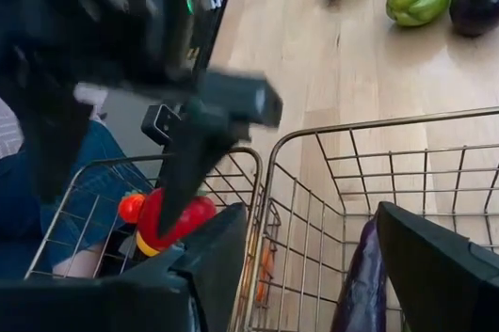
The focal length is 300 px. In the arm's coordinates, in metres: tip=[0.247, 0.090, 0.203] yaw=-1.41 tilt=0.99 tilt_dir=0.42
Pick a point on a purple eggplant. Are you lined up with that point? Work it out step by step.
Purple eggplant: at (360, 315)
Spot straight below the gripper: (373, 301)
Error right in the image ≈ -0.011 m
Error up in the image ≈ -0.010 m
Image right, in the arm's axes = (cos(yaw), sin(yaw)) = (cos(-1.41), sin(-1.41)) = (0.160, -0.987)
Image up, in the arm's axes = (-sin(yaw), cos(yaw)) = (0.987, 0.160)
Move = error right × image right + error up × image up = -0.011 × (0.160, -0.987) + (-0.010) × (0.987, 0.160) = (-0.012, 0.009) m
Goal = tip + move = (0.247, 0.090) + (-0.012, 0.009) = (0.235, 0.099) m
Length of the move = √((-0.012)² + 0.009²) = 0.015 m
Lined up (within 0.02 m)? 0.015 < 0.02, so yes
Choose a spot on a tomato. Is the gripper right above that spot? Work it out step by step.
Tomato: at (132, 202)
Spot straight below the gripper: (373, 301)
Error right in the image ≈ -0.238 m
Error up in the image ≈ 0.109 m
Image right, in the arm's axes = (cos(yaw), sin(yaw)) = (cos(-1.41), sin(-1.41)) = (0.160, -0.987)
Image up, in the arm's axes = (-sin(yaw), cos(yaw)) = (0.987, 0.160)
Move = error right × image right + error up × image up = -0.238 × (0.160, -0.987) + 0.109 × (0.987, 0.160) = (0.070, 0.252) m
Goal = tip + move = (0.247, 0.090) + (0.070, 0.252) = (0.317, 0.342) m
Length of the move = √(0.070² + 0.252²) = 0.262 m
Lined up (within 0.02 m)? 0.262 ≥ 0.02, so no
